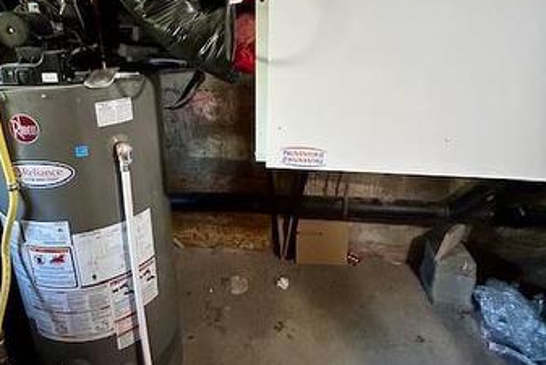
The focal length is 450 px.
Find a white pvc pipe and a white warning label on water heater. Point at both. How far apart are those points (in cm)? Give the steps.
White pvc pipe: pixel (135, 263), depth ≈ 160.5 cm
White warning label on water heater: pixel (83, 279), depth ≈ 155.9 cm
Gap in the image plane ≈ 17.2 cm
Depth gap = 160.5 − 155.9 = 4.6 cm
Straight-line distance = √(gap in the image plane² + depth gap²) = √(17.2² + 4.6²) = 17.8 cm
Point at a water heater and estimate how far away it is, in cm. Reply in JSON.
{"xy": [93, 242], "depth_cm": 153.6}
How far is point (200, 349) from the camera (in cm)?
220.4
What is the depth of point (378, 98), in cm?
142.5
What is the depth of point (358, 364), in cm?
209.8
